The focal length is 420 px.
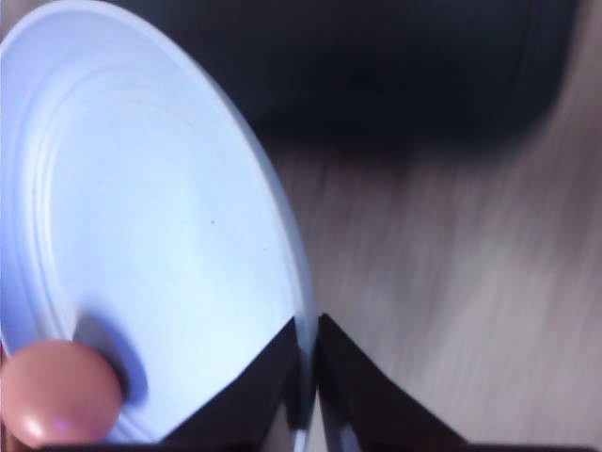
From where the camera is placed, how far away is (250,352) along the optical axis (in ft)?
0.464

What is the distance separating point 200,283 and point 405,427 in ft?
0.334

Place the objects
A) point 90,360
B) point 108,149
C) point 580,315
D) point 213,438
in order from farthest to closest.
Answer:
point 90,360 > point 108,149 > point 580,315 > point 213,438

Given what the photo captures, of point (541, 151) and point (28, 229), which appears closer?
point (541, 151)

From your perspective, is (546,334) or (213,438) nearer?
(213,438)

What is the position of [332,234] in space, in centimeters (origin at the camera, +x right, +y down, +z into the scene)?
(1.0, 0.4, 18.9)

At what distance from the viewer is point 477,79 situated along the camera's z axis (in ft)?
0.481

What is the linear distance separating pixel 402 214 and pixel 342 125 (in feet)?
0.143

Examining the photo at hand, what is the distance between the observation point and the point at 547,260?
0.474 feet

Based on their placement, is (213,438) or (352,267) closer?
(213,438)

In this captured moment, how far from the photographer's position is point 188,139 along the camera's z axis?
13.9 cm

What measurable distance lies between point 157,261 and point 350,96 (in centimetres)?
10.1

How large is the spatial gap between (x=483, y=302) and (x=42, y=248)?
0.201 meters

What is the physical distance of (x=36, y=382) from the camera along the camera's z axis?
17.6 cm

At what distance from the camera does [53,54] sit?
0.151 meters

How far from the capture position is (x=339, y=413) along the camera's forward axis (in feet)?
0.262

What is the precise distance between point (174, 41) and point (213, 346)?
15.9cm

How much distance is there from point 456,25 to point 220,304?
0.418 feet

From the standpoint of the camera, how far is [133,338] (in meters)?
0.183

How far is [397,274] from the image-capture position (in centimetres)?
17.4

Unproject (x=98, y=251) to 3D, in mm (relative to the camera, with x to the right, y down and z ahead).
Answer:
(-92, 12, 187)

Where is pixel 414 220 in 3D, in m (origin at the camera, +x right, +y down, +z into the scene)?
(0.042, -0.002, 0.168)

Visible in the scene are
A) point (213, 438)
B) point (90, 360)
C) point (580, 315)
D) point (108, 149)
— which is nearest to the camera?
point (213, 438)
